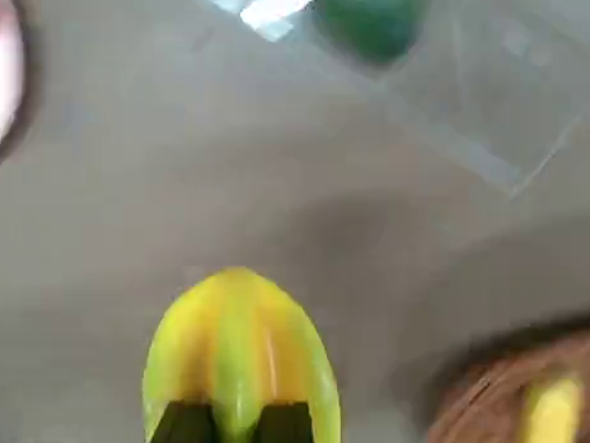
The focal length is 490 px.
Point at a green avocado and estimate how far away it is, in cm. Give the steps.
Position in the image: (369, 1)
Edges: (315, 12), (425, 12)
Apparent size = 425 - 315 = 110 px
True size ≈ 6.1 cm
Depth = focal length * true size / apparent size = 490 * 6.1 / 110 = 27.2 cm
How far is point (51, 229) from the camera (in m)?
0.410
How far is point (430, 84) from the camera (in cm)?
35.5
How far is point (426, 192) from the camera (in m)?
0.386
